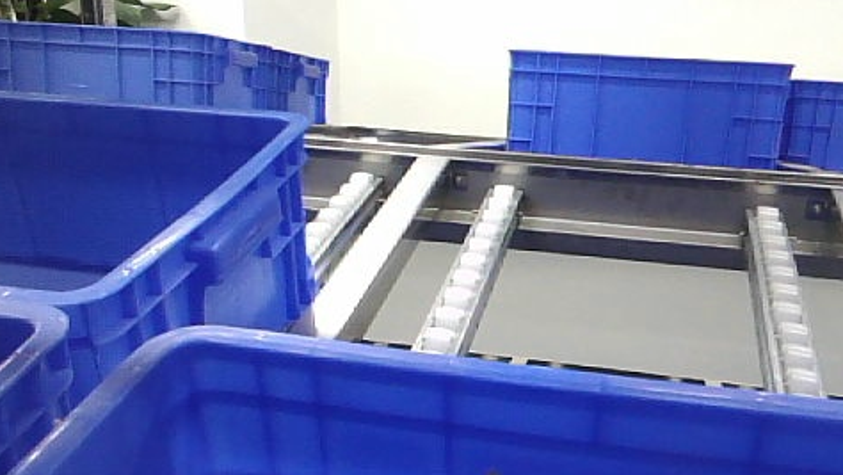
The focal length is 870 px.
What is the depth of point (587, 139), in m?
1.41
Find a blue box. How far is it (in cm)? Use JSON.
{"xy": [93, 61], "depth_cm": 150.1}
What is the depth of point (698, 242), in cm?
102.0
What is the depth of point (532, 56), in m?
1.40
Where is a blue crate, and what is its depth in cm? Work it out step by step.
Position in the image: (650, 109)
Opposite edges: (511, 102), (783, 117)
Apparent size = sqrt((783 - 511)^2 + (117 - 102)^2) = 272 px
True size ≈ 42.4 cm
Depth = focal length * true size / apparent size = 870 * 42.4 / 272 = 135.6 cm
